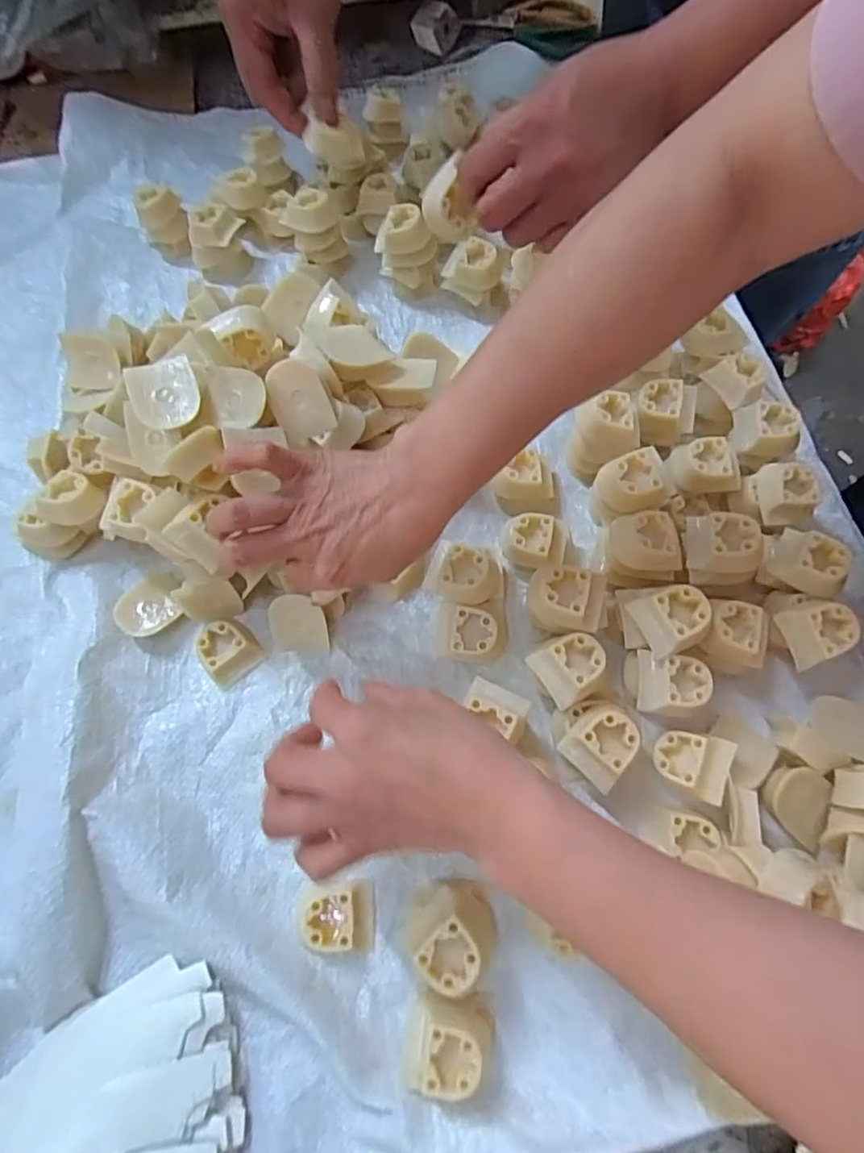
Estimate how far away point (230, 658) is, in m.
0.386
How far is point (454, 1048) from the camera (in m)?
0.289
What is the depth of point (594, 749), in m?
0.328
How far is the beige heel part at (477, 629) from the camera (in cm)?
38.4
